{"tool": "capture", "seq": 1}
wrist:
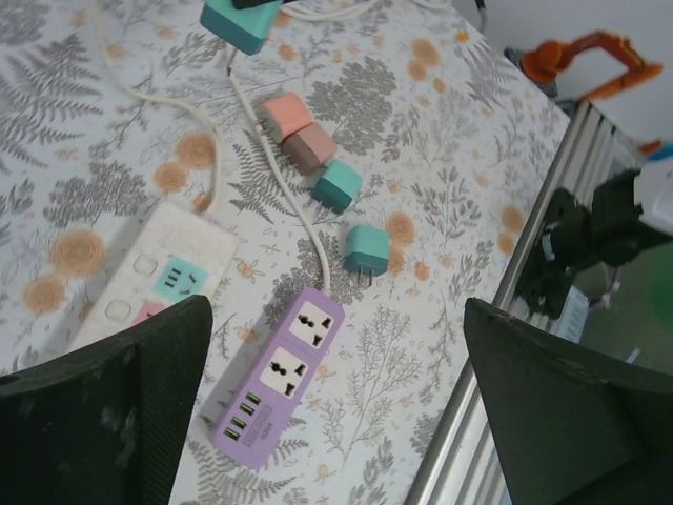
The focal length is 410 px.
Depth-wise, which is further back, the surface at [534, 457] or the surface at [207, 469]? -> Looks like the surface at [207, 469].
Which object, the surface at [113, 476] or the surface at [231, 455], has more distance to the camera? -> That's the surface at [231, 455].
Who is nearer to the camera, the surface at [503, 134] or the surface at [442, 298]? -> That would be the surface at [442, 298].
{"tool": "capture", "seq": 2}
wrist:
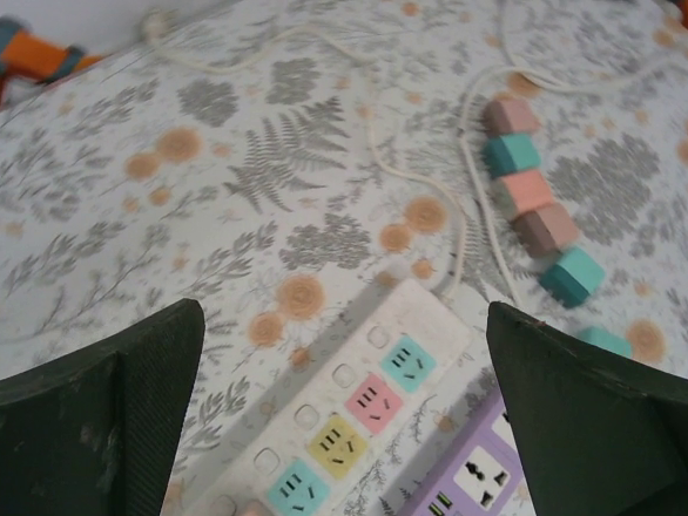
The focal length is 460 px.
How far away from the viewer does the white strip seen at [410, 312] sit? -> The white strip seen at [410, 312] sits about 0.385 meters away.
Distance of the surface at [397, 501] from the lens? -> Roughly 0.362 meters.
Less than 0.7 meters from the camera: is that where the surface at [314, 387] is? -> Yes.
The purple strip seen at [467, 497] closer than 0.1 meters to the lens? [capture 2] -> No.
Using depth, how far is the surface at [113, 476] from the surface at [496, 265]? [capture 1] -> That's roughly 0.508 meters.
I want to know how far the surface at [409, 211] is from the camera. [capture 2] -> It's about 0.452 meters away.
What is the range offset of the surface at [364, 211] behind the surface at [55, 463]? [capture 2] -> 0.372 meters behind.
